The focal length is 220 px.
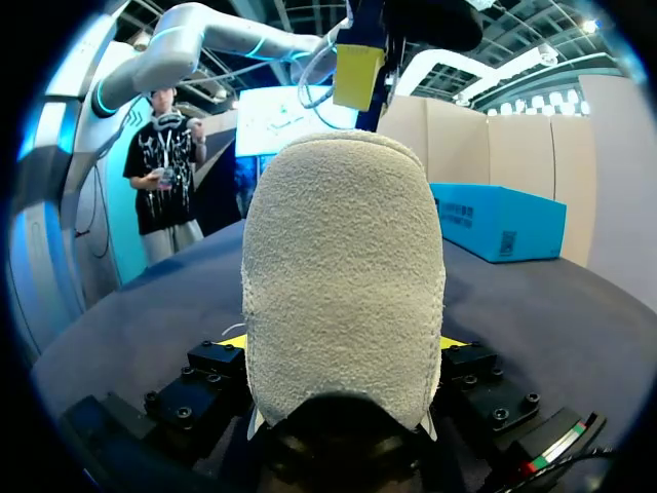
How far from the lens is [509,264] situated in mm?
322

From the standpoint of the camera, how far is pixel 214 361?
6.5 centimetres

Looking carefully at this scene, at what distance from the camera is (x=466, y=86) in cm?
330.3

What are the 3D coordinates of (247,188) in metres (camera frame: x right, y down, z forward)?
(-0.927, -0.627, 1.901)

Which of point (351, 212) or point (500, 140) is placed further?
point (500, 140)

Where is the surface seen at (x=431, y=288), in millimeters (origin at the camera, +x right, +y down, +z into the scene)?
(28, 11, 63)

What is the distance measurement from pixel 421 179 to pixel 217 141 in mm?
2424

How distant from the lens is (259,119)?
4.833 ft

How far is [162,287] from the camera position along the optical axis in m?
0.228

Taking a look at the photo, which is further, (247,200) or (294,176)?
(247,200)

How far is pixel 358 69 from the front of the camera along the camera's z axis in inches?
3.11

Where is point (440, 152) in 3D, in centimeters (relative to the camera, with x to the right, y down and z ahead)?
(95.0, -97.4, 178.9)

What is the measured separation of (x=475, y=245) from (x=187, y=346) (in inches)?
18.74

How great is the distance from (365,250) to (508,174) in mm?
2435

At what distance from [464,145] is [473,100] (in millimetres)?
3727

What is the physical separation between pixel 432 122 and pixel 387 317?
2251mm

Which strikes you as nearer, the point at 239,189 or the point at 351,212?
the point at 351,212

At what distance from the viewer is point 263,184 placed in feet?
0.216

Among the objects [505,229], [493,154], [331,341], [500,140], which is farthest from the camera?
[493,154]

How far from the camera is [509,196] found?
29.5 centimetres

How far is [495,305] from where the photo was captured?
20.1cm

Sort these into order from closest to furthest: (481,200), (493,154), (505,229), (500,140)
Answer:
(505,229), (481,200), (500,140), (493,154)

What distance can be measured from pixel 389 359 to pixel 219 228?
2.018 meters
